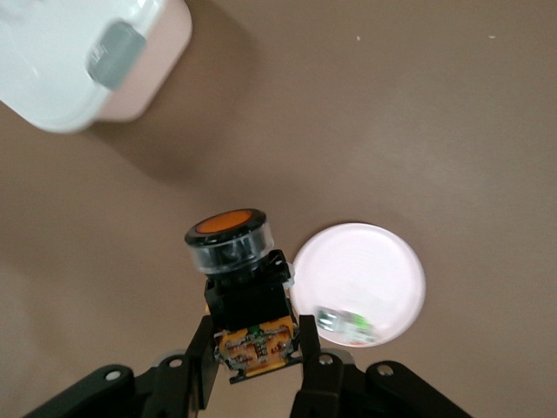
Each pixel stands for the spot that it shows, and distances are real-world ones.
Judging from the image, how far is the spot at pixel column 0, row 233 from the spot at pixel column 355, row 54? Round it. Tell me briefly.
Approximately 64 centimeters.
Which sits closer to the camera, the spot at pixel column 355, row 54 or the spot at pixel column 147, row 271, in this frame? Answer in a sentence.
The nearer one is the spot at pixel column 355, row 54.
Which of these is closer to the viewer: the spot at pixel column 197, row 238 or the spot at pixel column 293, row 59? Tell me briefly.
The spot at pixel column 197, row 238, it seems.
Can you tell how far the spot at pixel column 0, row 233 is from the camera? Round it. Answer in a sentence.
I'd say 57 centimeters.
